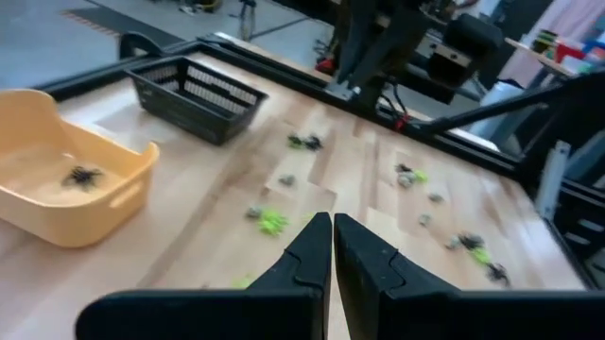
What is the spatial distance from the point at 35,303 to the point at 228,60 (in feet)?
1.761

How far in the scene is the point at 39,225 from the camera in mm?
214

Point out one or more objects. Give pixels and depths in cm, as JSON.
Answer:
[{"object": "single black spider", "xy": [84, 177], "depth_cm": 28.9}]

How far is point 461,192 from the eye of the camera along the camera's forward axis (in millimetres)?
517

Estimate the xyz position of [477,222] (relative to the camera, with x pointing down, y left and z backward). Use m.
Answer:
(0.075, -0.259, -0.457)

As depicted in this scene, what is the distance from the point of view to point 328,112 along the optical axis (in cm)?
60.0

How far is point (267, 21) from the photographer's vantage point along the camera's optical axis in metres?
3.808

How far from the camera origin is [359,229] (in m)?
0.089

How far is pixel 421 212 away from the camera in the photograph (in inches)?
16.94

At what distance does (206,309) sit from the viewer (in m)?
0.035

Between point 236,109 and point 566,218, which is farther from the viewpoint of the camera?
point 566,218

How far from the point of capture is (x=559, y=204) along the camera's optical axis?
24.36 inches

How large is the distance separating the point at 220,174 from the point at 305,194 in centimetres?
10.6

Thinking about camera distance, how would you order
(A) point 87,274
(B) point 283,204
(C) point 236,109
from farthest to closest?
(C) point 236,109 > (B) point 283,204 > (A) point 87,274

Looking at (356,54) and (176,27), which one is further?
(176,27)

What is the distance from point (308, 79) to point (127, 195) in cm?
49.6

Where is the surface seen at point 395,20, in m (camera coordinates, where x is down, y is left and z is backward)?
(-0.123, -0.073, -0.245)

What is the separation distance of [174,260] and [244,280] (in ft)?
0.203
